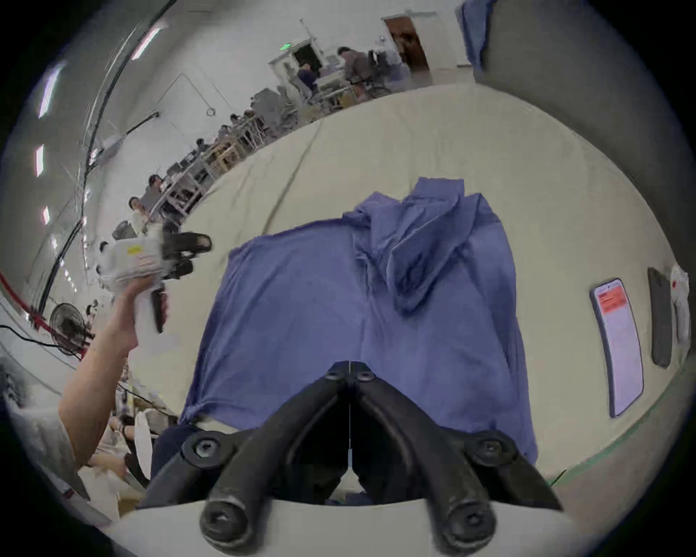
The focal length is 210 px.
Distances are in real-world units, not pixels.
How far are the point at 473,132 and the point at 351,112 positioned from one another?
72.5 cm

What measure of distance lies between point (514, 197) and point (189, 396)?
2.284ft

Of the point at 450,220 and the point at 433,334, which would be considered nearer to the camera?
the point at 433,334

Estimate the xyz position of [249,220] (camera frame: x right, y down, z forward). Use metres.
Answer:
(-0.289, -0.170, 0.545)

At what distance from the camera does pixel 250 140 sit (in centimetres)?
407.4

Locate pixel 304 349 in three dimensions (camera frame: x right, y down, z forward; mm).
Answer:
(-58, 95, 262)

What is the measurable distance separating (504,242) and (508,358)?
15.0 cm

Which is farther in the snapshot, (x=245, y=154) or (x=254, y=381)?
(x=245, y=154)

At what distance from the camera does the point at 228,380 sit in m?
0.28

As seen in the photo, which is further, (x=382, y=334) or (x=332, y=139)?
(x=332, y=139)

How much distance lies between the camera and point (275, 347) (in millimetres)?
282

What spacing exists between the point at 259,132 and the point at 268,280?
550.0cm

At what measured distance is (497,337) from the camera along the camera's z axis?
17.6 centimetres

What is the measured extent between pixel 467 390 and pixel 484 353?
0.140ft

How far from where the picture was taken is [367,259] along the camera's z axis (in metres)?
0.29

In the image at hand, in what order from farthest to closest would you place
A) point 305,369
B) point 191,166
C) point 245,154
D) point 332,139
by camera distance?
point 245,154 > point 191,166 > point 332,139 > point 305,369

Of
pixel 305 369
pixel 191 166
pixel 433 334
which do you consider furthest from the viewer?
pixel 191 166

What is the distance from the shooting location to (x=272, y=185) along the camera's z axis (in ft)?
2.02

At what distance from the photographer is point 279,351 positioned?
276 millimetres

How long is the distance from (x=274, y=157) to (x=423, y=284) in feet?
3.10

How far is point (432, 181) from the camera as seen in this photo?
0.33 meters

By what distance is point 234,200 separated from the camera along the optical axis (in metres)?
0.72

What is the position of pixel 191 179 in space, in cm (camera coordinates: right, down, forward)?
(-150.8, -95.6, 146.6)
